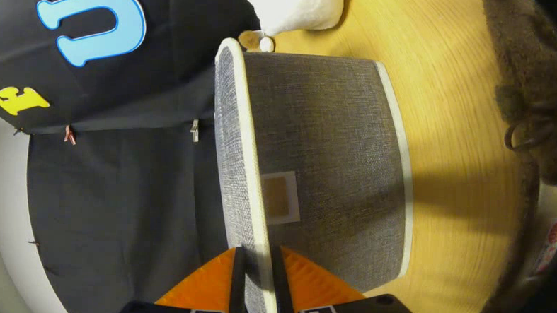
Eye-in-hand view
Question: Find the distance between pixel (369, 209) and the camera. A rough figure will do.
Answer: 19 centimetres.

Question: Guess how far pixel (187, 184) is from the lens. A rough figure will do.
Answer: 97 centimetres.

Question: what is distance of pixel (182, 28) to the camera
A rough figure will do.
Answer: 53 centimetres.

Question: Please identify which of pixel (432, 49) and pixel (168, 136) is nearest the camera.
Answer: Pixel (432, 49).

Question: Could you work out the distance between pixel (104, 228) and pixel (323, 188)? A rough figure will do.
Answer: 114 centimetres.

